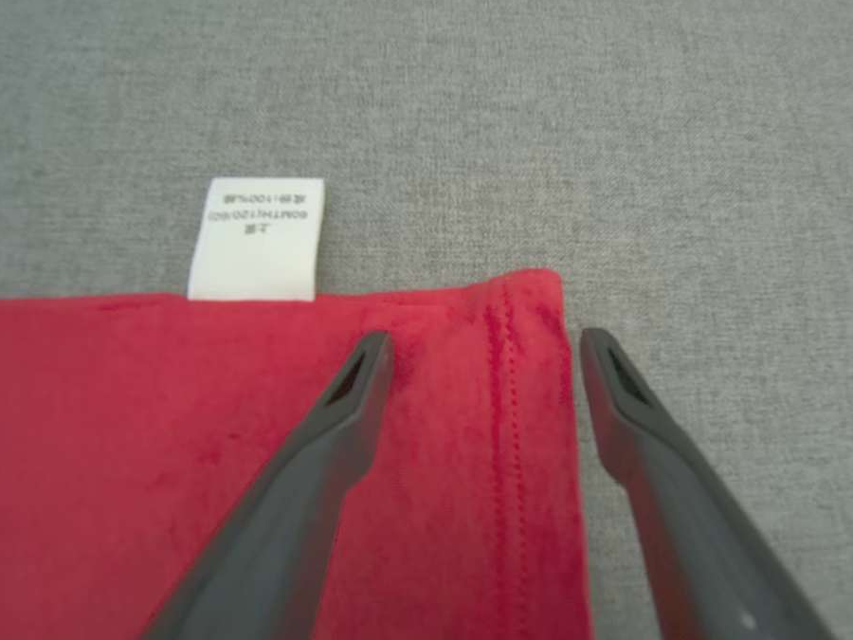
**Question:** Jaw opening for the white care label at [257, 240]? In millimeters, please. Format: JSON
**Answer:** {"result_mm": 27}

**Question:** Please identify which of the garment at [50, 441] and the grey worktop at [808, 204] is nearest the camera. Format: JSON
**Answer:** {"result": "garment"}

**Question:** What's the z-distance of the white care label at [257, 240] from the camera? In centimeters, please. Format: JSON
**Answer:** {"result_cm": 10.5}

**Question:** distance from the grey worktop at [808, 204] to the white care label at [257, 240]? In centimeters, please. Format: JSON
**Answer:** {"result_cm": 15.0}

